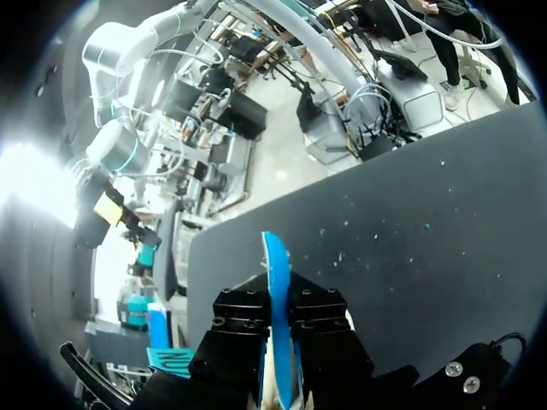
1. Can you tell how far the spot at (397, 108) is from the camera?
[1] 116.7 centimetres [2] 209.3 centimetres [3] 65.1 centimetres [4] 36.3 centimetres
[3]
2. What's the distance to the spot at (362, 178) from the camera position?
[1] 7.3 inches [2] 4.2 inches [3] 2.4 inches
[1]
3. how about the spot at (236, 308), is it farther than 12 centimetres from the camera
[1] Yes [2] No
[2]
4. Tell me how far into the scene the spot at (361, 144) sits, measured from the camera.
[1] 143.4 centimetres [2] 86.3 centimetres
[2]
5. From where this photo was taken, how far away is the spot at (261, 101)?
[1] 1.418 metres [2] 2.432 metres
[2]
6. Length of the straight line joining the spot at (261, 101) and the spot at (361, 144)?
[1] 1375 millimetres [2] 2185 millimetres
[2]
